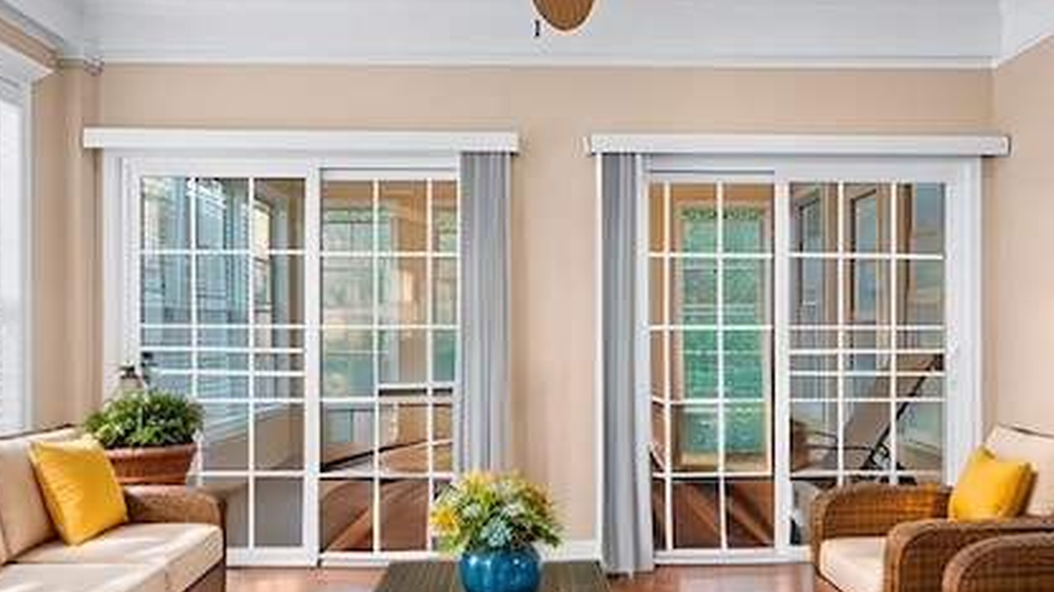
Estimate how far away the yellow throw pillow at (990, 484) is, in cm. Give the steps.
Endpoints: (952, 486), (1031, 486)
Real size ≈ 29.2 cm
Size in pixels = 1031 − 952 = 79 px
Focal length ≈ 870 px
Depth = focal length × real size / size in pixels = 870 × 29.2 / 79 = 321.6 cm
